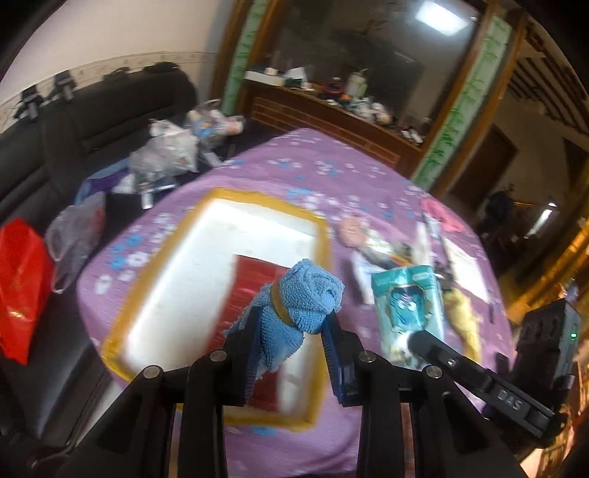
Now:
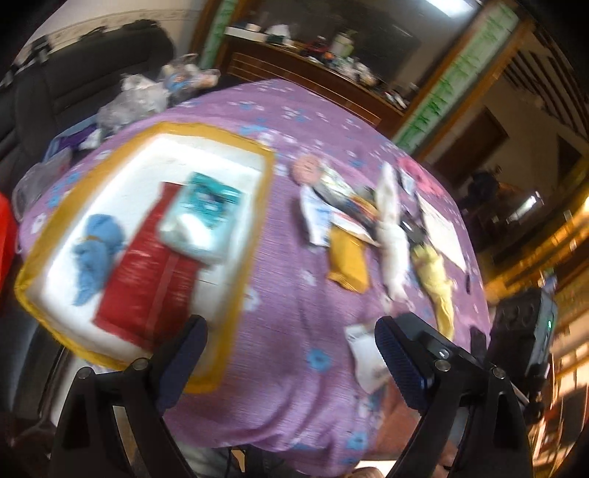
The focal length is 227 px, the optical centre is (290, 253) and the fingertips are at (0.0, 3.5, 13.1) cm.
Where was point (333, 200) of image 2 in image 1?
[377, 260]
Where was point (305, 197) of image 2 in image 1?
[357, 263]
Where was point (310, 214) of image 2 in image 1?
[363, 278]
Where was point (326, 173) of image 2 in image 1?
[369, 235]
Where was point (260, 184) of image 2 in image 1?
[316, 249]
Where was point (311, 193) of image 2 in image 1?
[361, 257]
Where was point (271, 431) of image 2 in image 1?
[341, 454]
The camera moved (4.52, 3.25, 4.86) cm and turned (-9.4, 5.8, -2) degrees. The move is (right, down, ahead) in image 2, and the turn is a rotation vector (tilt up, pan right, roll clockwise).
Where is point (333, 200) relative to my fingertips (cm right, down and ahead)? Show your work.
Match in image 1: (377, 260)
Lens distortion: too large to triangulate
Depth ≈ 33.0 cm
Right of the camera ≈ 6.5 cm
Down from the camera ≈ -8.0 cm
From the fingertips = (right, down, depth) − fingertips = (6.5, -8.0, 33.0) − (0.0, 3.5, 13.1) = (6.5, -11.5, 19.9) cm
Between the fingers? no
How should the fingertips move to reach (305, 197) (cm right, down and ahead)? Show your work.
Match in image 1: (357, 263)
Lens distortion: small
Without the rotation = (357, 263) rotated by (9.4, -5.8, 2) degrees = (333, 228)
Disparity in y = 228 − 197 = 31 px
Pixels from centre = 228 − 253 = -25 px
Depth = (focal length × move down − pixels from centre × move ahead) / disparity = (227 × 3.25 − (-25) × 4.86) / 31 = (737.75 − (-121.5)) / 31 = 859.25 / 31 = 27.7 cm
Right of the camera ≈ 1.9 cm
Down from the camera ≈ -7.1 cm
From the fingertips = (right, down, depth) − fingertips = (1.9, -7.1, 27.7) − (0.0, 3.5, 13.1) = (1.9, -10.6, 14.6) cm
Between the fingers? no
